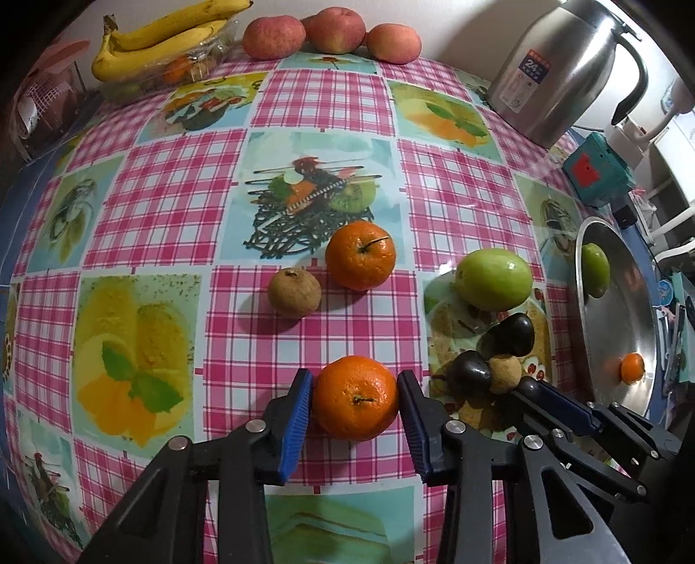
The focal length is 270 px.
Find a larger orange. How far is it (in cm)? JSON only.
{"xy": [355, 392], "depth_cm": 10.4}
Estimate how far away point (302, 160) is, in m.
0.171
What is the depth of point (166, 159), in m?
0.155
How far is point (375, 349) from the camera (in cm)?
14.5
